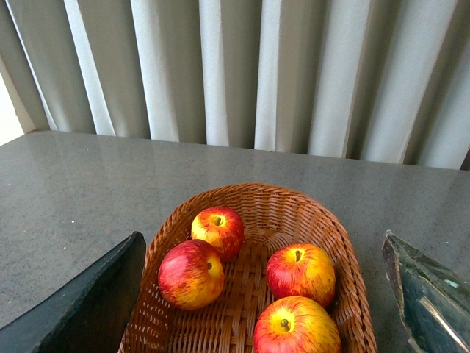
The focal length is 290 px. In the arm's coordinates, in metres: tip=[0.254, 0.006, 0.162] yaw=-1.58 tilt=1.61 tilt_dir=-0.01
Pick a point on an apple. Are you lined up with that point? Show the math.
Apple: at (192, 270)
Spot straight below the gripper: below the picture
Error right in the picture ≈ -0.047 m
Error up in the picture ≈ 0.138 m
Picture right, in the arm's axes = (cos(yaw), sin(yaw)) = (cos(-1.58), sin(-1.58)) = (-0.009, -1.000)
Picture up, in the arm's axes = (-sin(yaw), cos(yaw)) = (1.000, -0.009)
Move = error right × picture right + error up × picture up = -0.047 × (-0.009, -1.000) + 0.138 × (1.000, -0.009) = (0.138, 0.046) m
New position = tip + move = (0.254, 0.006) + (0.138, 0.046) = (0.392, 0.052) m
Distance to move = √(0.138² + 0.046²) = 0.145 m
Lined up (within 0.02 m)? 0.145 ≥ 0.02, so no
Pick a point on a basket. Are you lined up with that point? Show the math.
Basket: at (281, 217)
Spot straight below the gripper: below the picture
Error right in the picture ≈ 0.067 m
Error up in the picture ≈ 0.286 m
Picture right, in the arm's axes = (cos(yaw), sin(yaw)) = (cos(-1.58), sin(-1.58)) = (-0.009, -1.000)
Picture up, in the arm's axes = (-sin(yaw), cos(yaw)) = (1.000, -0.009)
Move = error right × picture right + error up × picture up = 0.067 × (-0.009, -1.000) + 0.286 × (1.000, -0.009) = (0.285, -0.070) m
New position = tip + move = (0.254, 0.006) + (0.285, -0.070) = (0.539, -0.064) m
Distance to move = √(0.285² + (-0.070)²) = 0.293 m
Lined up (within 0.02 m)? 0.293 ≥ 0.02, so no
